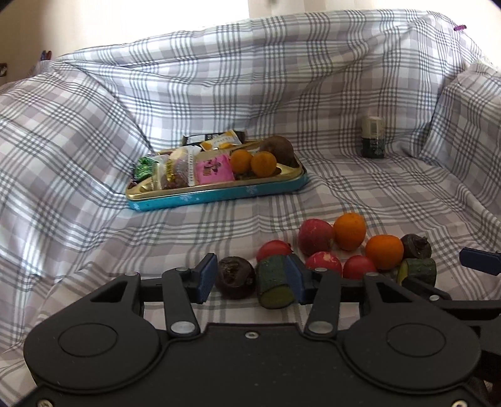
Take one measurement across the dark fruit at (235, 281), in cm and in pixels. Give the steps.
True size ≈ 4.1 cm
Edges: (235, 256), (235, 299)
Size in pixels = 299 - 256 = 43 px
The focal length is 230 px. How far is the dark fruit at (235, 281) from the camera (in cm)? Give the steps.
Depth = focal length * true size / size in pixels = 230 * 4.1 / 43 = 21.9 cm
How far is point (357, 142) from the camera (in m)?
0.486
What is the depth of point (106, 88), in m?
0.417
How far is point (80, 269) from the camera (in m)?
0.212
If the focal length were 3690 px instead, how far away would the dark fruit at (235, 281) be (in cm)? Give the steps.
Depth = focal length * true size / size in pixels = 3690 * 4.1 / 43 = 351.8 cm
